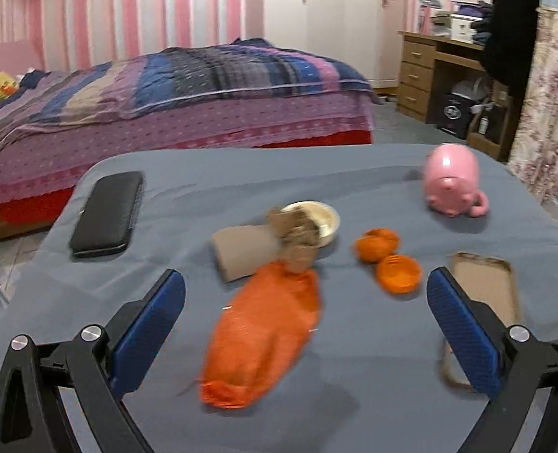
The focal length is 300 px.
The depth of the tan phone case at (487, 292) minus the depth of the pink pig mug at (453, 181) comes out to -6.9 cm.
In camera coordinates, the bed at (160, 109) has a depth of 95.9 cm.
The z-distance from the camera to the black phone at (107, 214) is 32.2 cm.
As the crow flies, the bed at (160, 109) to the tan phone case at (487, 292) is 108.0 cm.
